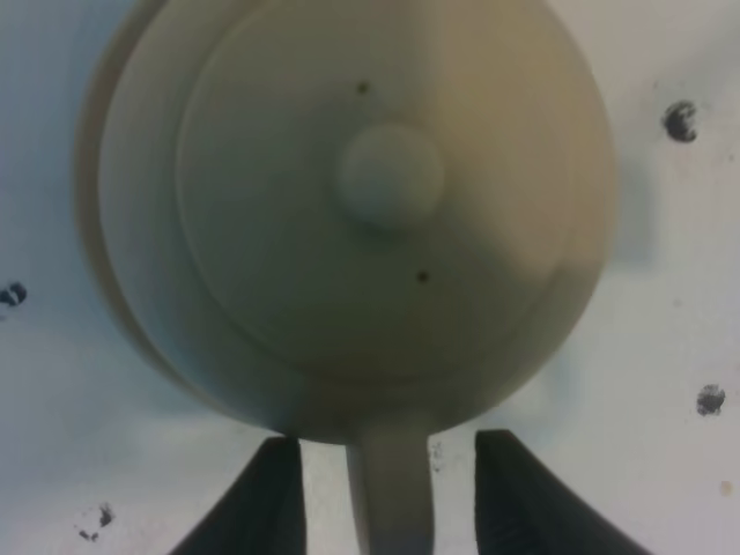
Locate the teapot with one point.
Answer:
(347, 208)

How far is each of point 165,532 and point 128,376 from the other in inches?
1.55

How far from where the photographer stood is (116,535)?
0.168m

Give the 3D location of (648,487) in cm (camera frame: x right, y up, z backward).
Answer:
(7.3, -5.6, -18.8)

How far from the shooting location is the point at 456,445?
0.585 ft

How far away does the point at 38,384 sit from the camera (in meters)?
0.161

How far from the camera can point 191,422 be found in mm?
167

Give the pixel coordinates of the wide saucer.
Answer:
[90,174]

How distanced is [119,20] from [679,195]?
0.138 m

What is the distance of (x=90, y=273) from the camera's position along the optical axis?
0.521 feet

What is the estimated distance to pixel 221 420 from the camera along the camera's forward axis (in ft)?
0.553

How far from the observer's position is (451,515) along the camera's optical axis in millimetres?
181

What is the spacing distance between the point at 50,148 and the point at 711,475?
0.184 meters

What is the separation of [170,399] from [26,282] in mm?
41

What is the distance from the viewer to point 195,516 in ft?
0.560

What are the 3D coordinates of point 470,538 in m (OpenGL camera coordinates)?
(0.026, -0.068, -0.183)
